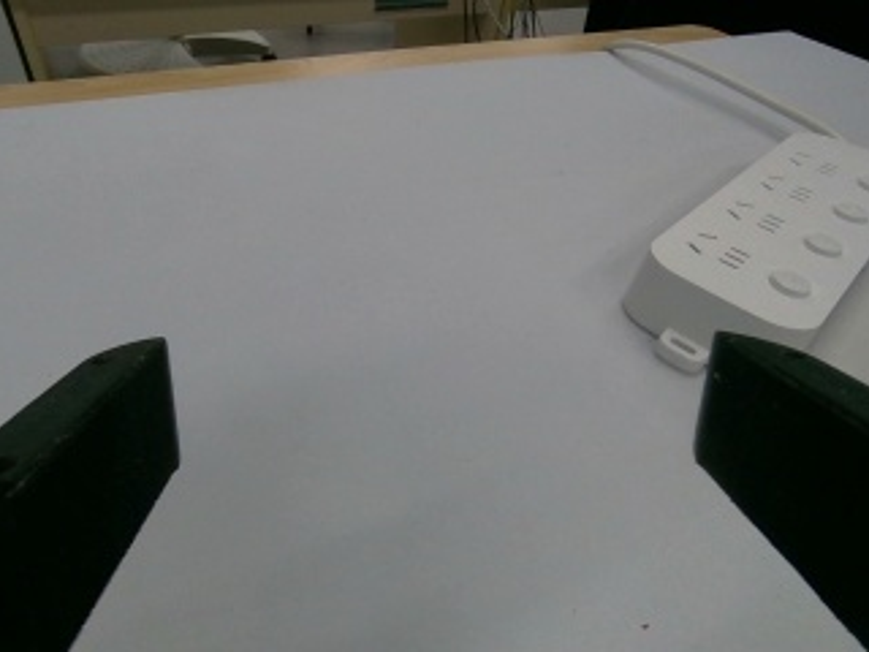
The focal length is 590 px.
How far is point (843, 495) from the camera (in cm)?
7.0
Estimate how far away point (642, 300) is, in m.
0.24
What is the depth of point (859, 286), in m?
0.28
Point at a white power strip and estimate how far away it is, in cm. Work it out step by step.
Pixel: (780, 232)
Edge pixels: (705, 202), (840, 298)
Size in pixels = √((840 − 705)² + (298 − 202)²) = 166 px
Real size ≈ 6.9 cm
Depth = focal length × real size ÷ size in pixels = 590 × 6.9 ÷ 166 = 24.5 cm
